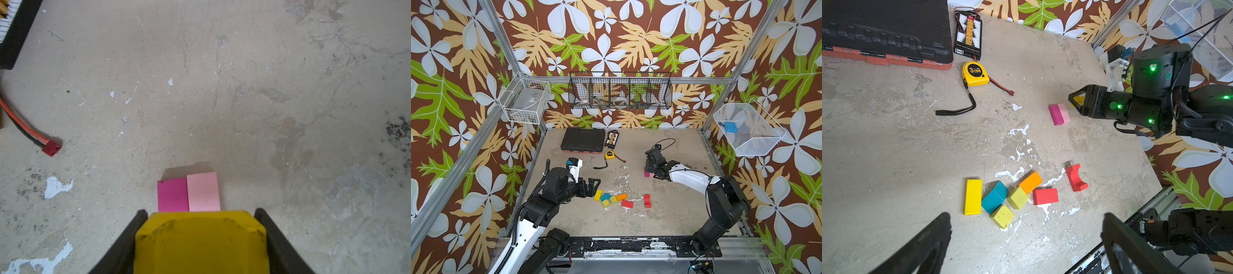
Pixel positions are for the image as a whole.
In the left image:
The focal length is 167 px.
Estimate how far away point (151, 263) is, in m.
0.07
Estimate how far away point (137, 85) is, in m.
0.20
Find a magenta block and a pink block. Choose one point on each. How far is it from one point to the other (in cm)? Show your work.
Magenta block: pixel (172, 194), depth ≈ 15.6 cm
Pink block: pixel (203, 192), depth ≈ 15.5 cm
Offset in the image plane ≈ 2.9 cm
Depth offset = 15.6 − 15.5 = 0.1 cm
Total distance = √(offset in the image plane² + depth offset²) = √(2.9² + 0.1²) = 2.9 cm
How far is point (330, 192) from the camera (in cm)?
16.9
